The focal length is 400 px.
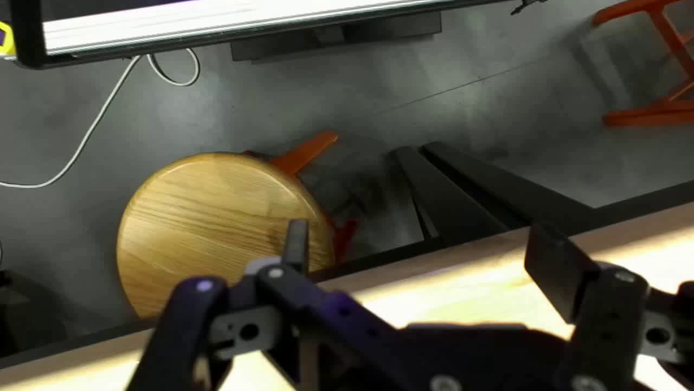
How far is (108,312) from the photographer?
1.429m

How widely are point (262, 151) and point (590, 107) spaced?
1024 millimetres

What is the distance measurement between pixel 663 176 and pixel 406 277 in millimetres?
1376

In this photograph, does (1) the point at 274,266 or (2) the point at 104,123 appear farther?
(2) the point at 104,123

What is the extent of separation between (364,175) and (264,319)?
1.174m

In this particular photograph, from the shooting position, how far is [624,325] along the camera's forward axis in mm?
89

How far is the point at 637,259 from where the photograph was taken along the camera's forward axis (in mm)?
221

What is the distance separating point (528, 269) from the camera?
161mm

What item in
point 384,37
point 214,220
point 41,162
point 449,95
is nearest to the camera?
point 214,220

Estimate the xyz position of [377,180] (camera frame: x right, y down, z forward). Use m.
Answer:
(0.096, -0.052, 1.281)

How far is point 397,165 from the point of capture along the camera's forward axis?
126.9 centimetres

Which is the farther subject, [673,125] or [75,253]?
[75,253]

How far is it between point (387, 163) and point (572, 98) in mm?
594

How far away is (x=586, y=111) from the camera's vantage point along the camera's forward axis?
121.7cm

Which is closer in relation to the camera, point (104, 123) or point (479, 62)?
point (479, 62)

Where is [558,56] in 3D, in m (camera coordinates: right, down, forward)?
(0.632, -0.419, 1.192)

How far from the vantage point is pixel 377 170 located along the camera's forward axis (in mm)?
1275

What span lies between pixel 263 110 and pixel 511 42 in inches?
30.79

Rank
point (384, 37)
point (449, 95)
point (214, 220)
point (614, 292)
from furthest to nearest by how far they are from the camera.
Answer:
1. point (449, 95)
2. point (384, 37)
3. point (214, 220)
4. point (614, 292)

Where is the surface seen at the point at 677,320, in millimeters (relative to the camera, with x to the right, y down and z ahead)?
(91, 34, 110)

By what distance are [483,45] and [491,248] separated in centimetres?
111.1

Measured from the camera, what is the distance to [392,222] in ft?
4.281

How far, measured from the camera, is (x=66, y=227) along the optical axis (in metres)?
1.374
